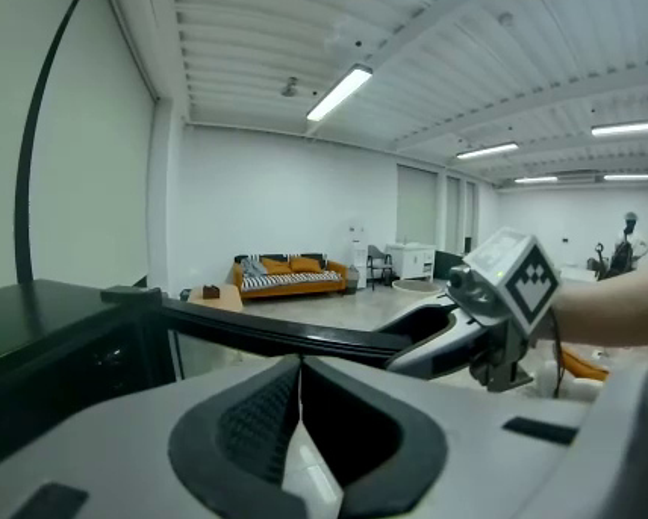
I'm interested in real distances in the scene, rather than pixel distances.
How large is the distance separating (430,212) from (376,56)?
4.429m

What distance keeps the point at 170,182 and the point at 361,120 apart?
3.136 m

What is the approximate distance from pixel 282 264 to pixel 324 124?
2.599 m

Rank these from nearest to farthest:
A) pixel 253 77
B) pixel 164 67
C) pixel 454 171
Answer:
pixel 164 67 < pixel 253 77 < pixel 454 171

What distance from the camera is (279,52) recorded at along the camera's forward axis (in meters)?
1.787

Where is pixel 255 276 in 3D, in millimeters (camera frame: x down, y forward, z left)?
(260, 3358, 1037)

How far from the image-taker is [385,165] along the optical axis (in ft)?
15.493

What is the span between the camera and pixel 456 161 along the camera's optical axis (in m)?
5.284

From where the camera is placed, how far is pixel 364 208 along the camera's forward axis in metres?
4.574

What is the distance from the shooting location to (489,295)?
0.199 m

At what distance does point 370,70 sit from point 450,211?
5198 millimetres

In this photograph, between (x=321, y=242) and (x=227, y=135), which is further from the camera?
(x=321, y=242)

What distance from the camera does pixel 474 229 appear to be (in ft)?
20.451

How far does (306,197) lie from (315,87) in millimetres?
1880

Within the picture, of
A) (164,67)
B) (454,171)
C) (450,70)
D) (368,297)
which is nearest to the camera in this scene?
(164,67)

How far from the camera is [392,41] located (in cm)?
157.7

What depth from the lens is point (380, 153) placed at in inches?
182.45

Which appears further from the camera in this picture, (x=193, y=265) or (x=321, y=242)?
(x=321, y=242)

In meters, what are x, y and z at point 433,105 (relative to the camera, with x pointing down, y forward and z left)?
(-2.215, 2.806, -1.656)

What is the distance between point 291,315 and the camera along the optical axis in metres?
2.984

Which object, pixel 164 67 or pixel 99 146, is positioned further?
pixel 164 67

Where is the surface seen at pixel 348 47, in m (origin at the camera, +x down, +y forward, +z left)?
(-2.087, 1.753, -0.302)

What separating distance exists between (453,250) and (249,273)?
5580 millimetres
